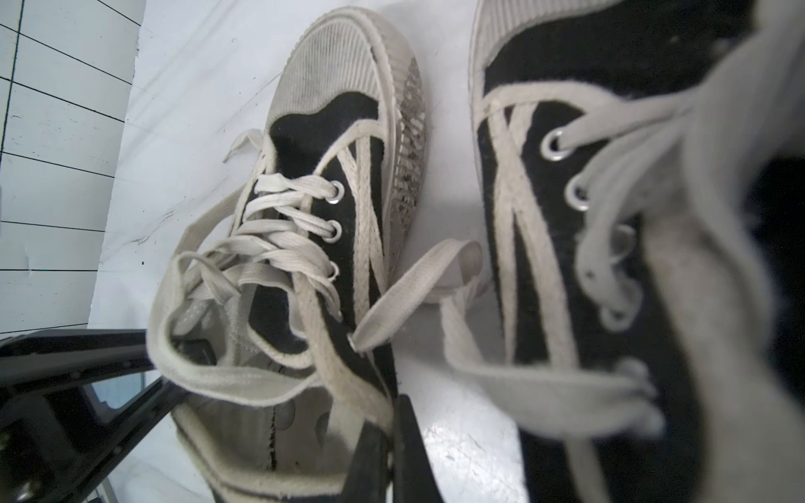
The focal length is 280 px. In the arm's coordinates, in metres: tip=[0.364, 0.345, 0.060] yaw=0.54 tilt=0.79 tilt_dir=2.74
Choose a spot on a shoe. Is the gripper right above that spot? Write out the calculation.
Shoe: pixel (638, 103)
Going straight down, the gripper lands at: (439, 380)
Error right in the image ≈ 0.071 m
Error up in the image ≈ 0.079 m
Image right, in the arm's axes = (cos(yaw), sin(yaw)) = (cos(0.54), sin(0.54)) = (0.858, 0.514)
Image up, in the arm's axes = (-sin(yaw), cos(yaw)) = (-0.514, 0.858)
Move = error right * image right + error up * image up = 0.071 * (0.858, 0.514) + 0.079 * (-0.514, 0.858) = (0.020, 0.104) m
New position = tip + move = (0.364, 0.345) + (0.020, 0.104) = (0.384, 0.449) m
Length of the move = sqrt(0.020^2 + 0.104^2) = 0.106 m
Lined up (within 0.02 m)? 0.106 >= 0.02, so no
